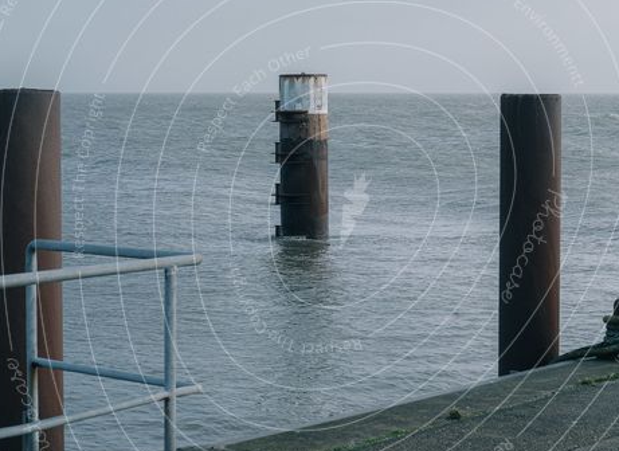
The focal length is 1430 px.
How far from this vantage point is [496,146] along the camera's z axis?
63964mm

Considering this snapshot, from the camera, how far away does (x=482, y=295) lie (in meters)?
19.0

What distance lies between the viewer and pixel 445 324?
1668cm

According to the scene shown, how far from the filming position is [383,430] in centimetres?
698

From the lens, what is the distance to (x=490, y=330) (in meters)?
16.2

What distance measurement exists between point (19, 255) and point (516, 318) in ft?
13.7

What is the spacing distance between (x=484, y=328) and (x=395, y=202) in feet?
62.2

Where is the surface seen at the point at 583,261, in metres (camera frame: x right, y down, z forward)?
(4.42, 0.57, 22.99)

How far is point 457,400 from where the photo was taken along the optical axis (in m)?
7.66

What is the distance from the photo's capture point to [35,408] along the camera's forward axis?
19.5 ft

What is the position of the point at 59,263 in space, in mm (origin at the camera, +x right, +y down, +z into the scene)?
(-1100, 169, 6347)

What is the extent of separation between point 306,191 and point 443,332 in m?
8.44

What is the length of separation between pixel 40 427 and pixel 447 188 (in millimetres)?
34074

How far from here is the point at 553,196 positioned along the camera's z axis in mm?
9319

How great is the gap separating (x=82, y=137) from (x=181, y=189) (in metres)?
38.9

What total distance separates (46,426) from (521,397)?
3082 mm

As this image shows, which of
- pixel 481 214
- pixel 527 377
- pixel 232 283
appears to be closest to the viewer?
pixel 527 377

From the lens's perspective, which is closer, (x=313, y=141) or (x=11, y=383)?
(x=11, y=383)

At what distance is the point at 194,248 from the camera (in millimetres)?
25931

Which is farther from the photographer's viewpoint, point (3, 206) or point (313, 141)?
point (313, 141)

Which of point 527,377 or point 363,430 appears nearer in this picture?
point 363,430

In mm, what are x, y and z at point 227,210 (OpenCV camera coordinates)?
(-1883, -355, 33051)

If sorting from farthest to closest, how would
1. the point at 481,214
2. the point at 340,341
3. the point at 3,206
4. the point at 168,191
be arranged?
the point at 168,191 > the point at 481,214 > the point at 340,341 > the point at 3,206
